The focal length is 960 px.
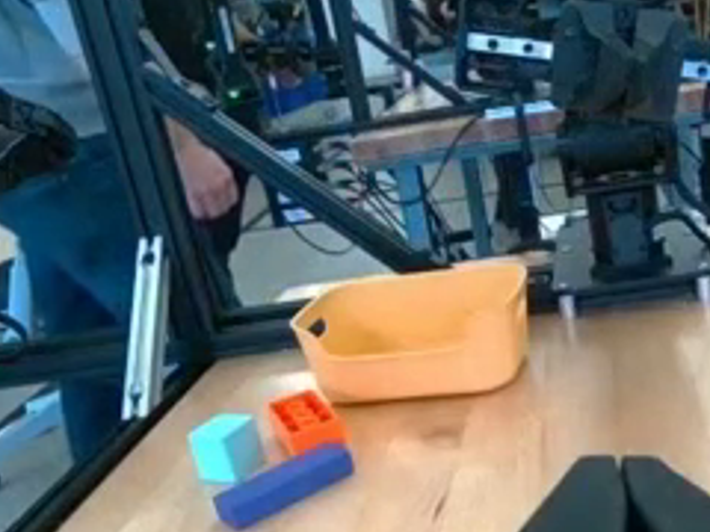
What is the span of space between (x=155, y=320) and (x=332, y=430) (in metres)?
0.242

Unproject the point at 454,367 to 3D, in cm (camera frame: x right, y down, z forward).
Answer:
(6.5, 6.5, 61.1)

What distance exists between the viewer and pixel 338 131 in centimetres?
214.0

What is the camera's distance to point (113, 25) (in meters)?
0.756

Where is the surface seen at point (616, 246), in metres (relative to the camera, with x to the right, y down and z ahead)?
(0.205, -0.016, 0.730)

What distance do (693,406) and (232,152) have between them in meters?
0.406

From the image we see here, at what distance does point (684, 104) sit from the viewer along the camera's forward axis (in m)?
0.611

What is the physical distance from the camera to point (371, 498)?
517mm

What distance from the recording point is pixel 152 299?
777mm

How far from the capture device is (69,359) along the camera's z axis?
85.7cm

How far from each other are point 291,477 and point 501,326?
166 millimetres

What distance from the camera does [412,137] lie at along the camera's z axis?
200.9cm

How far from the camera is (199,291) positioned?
31.87 inches

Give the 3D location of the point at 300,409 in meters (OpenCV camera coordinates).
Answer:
(-0.031, 0.089, 0.604)

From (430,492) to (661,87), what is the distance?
0.265 meters

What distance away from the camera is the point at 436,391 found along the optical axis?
622mm

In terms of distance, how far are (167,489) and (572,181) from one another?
1.219 ft
